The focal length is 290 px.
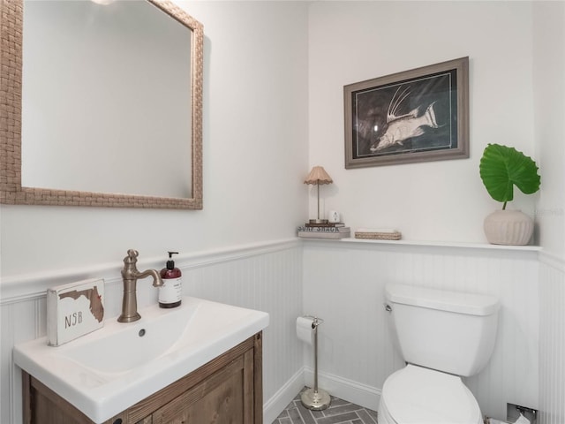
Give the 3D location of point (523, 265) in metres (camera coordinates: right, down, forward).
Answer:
(1.15, 0.25, 1.40)

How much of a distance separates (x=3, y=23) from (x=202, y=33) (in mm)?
698

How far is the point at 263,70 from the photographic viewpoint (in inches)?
65.1

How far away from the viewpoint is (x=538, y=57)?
1.36 metres

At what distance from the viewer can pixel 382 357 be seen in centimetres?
174

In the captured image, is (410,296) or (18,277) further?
(410,296)

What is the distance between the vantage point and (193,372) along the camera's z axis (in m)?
0.72

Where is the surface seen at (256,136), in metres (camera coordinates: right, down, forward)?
(-0.14, -0.41, 1.59)

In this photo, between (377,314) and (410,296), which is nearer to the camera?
(410,296)

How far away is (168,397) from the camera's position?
2.17 ft

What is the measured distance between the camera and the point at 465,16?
63.0 inches

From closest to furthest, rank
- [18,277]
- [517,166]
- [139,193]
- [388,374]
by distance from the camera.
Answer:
1. [18,277]
2. [139,193]
3. [517,166]
4. [388,374]

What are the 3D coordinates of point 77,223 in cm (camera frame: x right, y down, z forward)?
(-61, 4, 86)

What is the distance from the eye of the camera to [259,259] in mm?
1580

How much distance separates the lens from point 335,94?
6.56 ft

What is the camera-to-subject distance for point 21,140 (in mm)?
754

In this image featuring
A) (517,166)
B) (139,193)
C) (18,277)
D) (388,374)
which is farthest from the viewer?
(388,374)

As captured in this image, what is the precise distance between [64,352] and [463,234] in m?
1.77

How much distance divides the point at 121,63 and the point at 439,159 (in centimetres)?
159

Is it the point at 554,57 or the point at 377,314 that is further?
the point at 377,314

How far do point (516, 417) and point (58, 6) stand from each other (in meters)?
2.45

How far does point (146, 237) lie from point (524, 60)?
195 cm

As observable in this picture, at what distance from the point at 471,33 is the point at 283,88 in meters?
1.06
